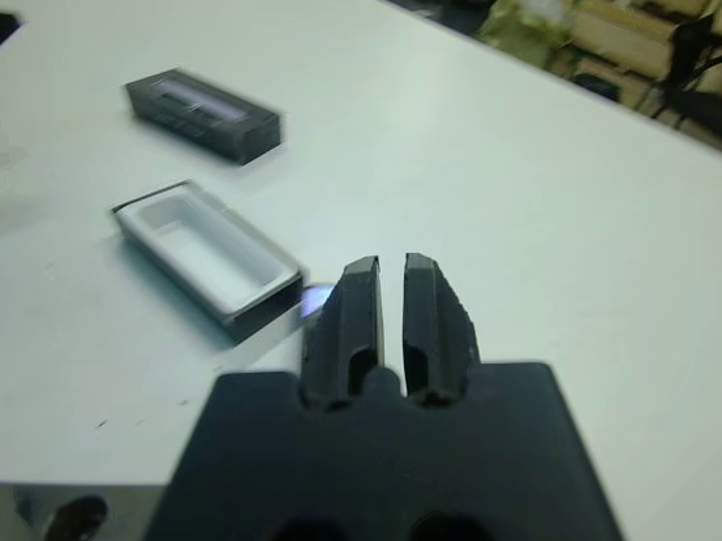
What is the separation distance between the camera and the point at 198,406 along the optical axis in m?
0.177

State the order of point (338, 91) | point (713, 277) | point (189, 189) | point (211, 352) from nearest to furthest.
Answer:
point (211, 352), point (189, 189), point (713, 277), point (338, 91)

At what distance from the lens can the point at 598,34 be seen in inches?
84.60

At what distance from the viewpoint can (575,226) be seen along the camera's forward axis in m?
0.306

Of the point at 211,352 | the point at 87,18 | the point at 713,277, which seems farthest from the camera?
the point at 87,18

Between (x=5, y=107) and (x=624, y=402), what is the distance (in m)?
0.485

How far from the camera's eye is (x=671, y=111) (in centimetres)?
170.2

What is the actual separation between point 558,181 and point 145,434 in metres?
0.364

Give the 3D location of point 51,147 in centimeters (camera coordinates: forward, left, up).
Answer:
(29.3, 22.0, 8.7)

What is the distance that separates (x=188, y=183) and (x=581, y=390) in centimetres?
26.1

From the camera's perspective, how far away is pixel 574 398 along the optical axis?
0.197m

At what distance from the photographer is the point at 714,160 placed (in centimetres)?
43.2

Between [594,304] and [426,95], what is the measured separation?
0.311m

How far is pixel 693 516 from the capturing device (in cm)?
15.9

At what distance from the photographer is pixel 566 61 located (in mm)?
2264

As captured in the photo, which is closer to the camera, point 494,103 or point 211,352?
point 211,352

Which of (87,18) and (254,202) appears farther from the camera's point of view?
(87,18)

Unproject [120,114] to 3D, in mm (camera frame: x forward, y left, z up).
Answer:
(336, 196, 128)

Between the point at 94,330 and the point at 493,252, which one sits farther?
the point at 493,252

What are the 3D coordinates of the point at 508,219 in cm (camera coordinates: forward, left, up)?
(30.1, -11.8, 4.1)

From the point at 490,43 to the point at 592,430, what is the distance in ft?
8.213

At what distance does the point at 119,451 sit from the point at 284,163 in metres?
0.226

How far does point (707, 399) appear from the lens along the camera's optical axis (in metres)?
0.202
